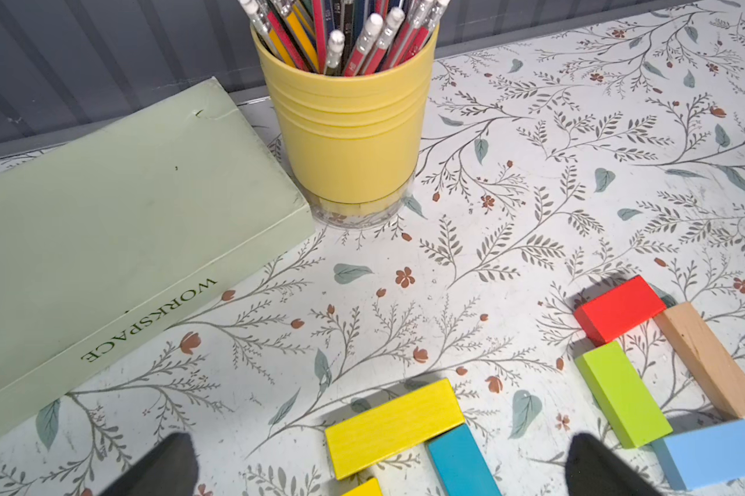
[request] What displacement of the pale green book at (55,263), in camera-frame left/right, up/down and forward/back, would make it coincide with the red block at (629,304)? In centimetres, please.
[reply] 42.6 to the right / 3.1 down / 1.5 forward
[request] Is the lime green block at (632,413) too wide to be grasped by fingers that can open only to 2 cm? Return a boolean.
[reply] true
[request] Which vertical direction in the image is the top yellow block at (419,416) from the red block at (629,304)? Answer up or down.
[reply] down
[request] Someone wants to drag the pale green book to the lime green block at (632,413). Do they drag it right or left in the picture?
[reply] right
